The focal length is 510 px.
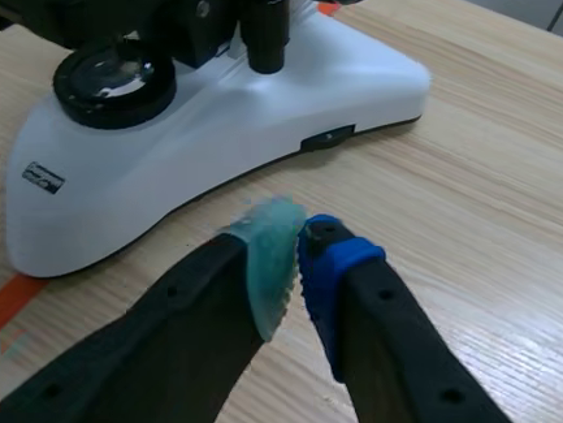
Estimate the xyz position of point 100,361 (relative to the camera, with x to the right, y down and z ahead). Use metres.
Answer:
(-0.025, 0.021, 0.073)

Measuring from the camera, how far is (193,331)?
8.9 centimetres

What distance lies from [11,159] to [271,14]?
0.537 feet

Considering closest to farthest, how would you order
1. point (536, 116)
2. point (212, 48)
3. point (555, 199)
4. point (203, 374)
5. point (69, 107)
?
point (203, 374) → point (69, 107) → point (212, 48) → point (555, 199) → point (536, 116)

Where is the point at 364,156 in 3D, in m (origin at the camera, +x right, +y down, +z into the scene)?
(0.061, -0.040, 0.372)

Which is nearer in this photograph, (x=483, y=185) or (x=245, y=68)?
(x=245, y=68)

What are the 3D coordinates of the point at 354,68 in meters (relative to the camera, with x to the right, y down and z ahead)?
(0.051, -0.099, 0.353)

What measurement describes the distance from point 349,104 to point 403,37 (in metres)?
0.155

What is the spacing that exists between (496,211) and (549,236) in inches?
1.55

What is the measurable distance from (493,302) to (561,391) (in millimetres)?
62

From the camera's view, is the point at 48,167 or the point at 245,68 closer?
the point at 48,167

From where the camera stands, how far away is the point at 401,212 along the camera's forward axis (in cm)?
34.2

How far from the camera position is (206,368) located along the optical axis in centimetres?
9.4

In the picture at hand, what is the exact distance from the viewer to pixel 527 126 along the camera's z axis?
391mm

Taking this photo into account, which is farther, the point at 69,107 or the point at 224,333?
the point at 69,107

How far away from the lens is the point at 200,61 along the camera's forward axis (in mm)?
317

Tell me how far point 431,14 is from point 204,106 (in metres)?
0.288

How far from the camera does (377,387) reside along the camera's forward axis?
79 millimetres

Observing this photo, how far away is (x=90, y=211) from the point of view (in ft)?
0.923

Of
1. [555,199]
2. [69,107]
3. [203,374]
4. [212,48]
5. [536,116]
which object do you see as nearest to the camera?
[203,374]

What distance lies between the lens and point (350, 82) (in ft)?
1.142

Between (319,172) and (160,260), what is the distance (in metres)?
0.123

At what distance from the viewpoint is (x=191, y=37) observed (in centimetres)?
29.6
